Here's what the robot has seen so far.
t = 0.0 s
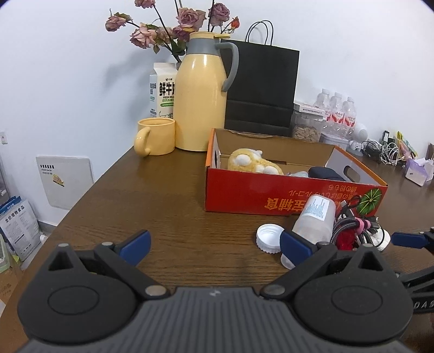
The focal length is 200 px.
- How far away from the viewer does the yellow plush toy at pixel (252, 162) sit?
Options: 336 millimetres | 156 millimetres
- 336 millimetres
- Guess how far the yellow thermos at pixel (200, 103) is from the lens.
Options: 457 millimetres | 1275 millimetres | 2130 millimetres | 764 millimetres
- 457 millimetres
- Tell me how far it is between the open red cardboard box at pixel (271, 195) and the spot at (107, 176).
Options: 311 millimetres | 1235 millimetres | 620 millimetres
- 311 millimetres
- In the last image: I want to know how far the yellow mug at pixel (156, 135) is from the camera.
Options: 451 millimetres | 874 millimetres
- 451 millimetres
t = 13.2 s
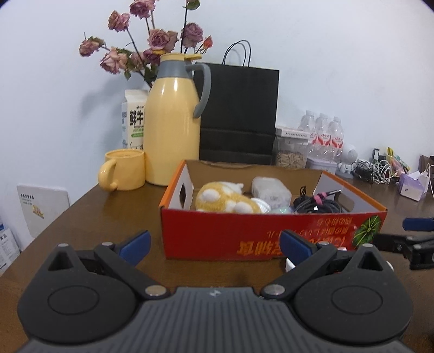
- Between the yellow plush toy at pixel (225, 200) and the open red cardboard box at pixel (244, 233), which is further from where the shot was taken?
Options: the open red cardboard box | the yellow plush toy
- the yellow plush toy
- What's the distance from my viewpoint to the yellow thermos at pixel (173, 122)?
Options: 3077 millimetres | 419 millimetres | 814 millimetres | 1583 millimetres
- 419 millimetres
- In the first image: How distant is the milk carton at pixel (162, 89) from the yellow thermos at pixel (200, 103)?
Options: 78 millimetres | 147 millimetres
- 147 millimetres
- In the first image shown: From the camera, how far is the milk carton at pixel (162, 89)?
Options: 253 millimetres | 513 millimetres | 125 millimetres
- 513 millimetres
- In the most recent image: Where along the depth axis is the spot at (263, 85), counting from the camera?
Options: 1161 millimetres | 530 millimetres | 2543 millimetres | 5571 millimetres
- 530 millimetres
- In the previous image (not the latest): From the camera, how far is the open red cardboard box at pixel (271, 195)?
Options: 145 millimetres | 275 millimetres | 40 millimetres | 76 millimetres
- 275 millimetres
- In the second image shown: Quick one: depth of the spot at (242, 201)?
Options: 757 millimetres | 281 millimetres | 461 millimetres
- 281 millimetres
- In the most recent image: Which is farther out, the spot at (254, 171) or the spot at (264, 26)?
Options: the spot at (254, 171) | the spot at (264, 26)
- the spot at (264, 26)
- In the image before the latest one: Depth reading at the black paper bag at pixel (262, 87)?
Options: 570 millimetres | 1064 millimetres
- 570 millimetres
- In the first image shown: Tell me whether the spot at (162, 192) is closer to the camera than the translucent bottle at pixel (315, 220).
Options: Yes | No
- No
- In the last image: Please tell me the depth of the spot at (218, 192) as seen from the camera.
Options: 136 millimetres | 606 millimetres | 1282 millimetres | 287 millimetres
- 287 millimetres
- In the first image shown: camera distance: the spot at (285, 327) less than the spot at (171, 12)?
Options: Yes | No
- Yes
